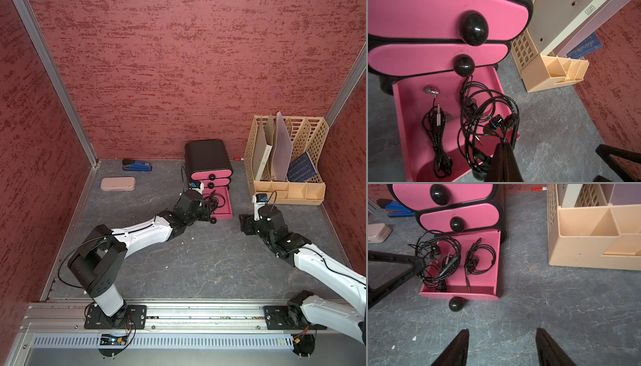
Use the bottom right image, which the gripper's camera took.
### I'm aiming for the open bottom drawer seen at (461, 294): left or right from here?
left

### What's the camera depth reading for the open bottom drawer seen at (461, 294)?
8.6 inches

